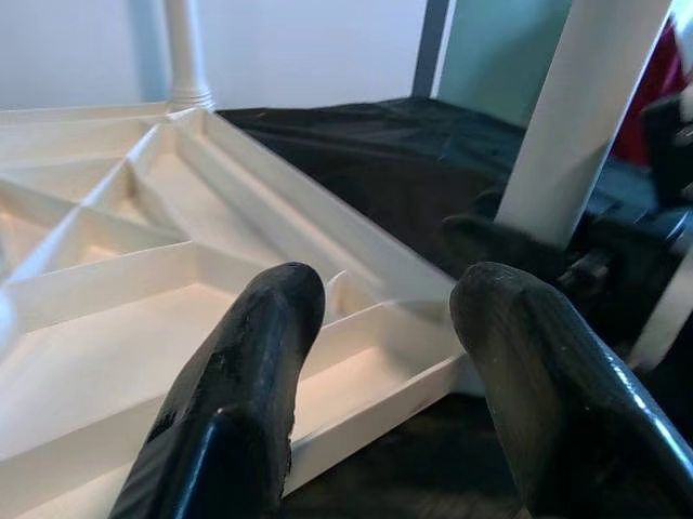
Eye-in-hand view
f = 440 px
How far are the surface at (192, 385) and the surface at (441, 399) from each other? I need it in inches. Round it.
Roughly 7 in.
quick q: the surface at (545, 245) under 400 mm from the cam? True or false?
True.
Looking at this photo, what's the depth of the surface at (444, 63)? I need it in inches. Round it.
Roughly 39 in.
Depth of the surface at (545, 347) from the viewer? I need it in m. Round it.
Roughly 0.07 m.
